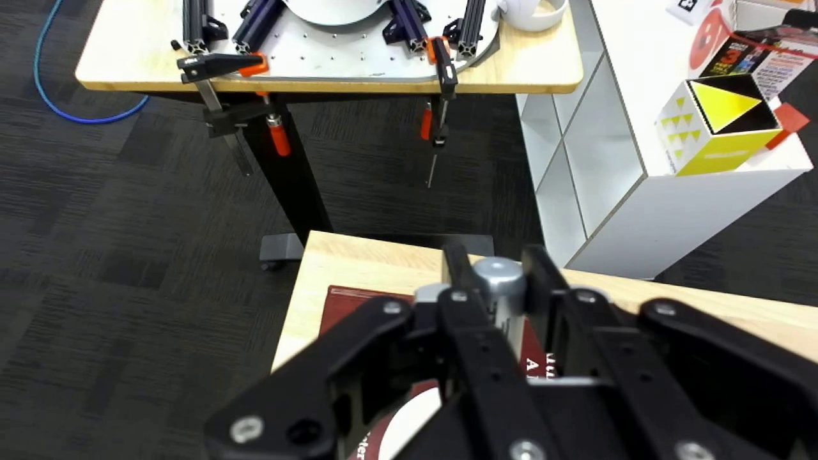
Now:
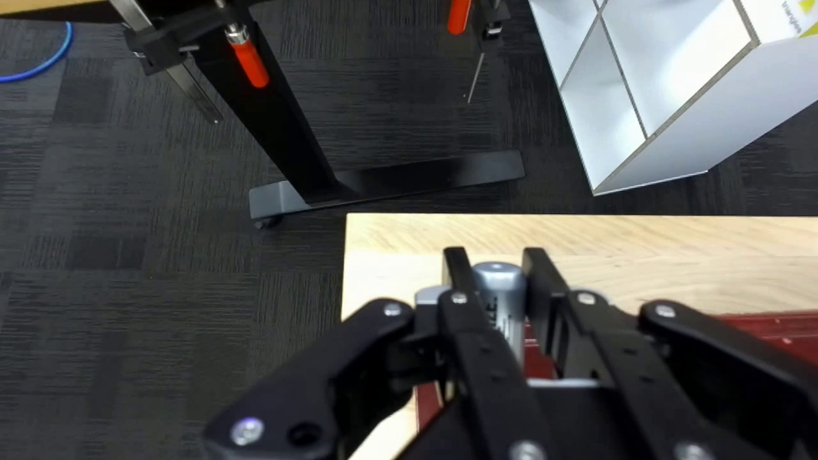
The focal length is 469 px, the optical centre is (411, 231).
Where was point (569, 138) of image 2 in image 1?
[538, 234]
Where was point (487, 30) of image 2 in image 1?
[435, 141]
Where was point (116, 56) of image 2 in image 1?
[180, 116]
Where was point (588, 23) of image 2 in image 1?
[556, 145]
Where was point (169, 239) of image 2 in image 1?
[188, 268]
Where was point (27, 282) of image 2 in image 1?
[62, 286]
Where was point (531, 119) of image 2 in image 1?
[508, 213]
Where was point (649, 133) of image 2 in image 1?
[588, 235]
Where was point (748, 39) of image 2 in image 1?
[641, 172]
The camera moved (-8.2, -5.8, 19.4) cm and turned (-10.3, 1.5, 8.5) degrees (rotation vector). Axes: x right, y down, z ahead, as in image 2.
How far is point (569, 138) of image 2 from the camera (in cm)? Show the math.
Same point in image 1: (538, 234)
Lens distortion: small
Corrected for the turn = (538, 234) rotated by (10.3, -1.5, -8.5) degrees = (520, 131)
Disparity in x = 520 - 569 = -49 px
Pixels from centre = 520 - 411 = 109 px
Depth = (focal length * move right - pixels from centre * move ahead) / disparity = (469 * (-8.2) - 109 * 19.4) / (-49) = (-3845.8 - 2114.6) / (-49) = -5960.4 / (-49) = 121.6 cm
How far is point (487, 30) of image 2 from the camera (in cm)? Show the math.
Same point in image 1: (435, 141)
Lens distortion: small
Corrected for the turn = (435, 141) rotated by (10.3, -1.5, -8.5) degrees = (403, 48)
Disparity in x = 403 - 487 = -84 px
Pixels from centre = 403 - 411 = -8 px
Depth = (focal length * move right - pixels from centre * move ahead) / disparity = (469 * (-8.2) - (-8) * 19.4) / (-84) = (-3845.8 - (-155.2)) / (-84) = -3690.6 / (-84) = 43.9 cm
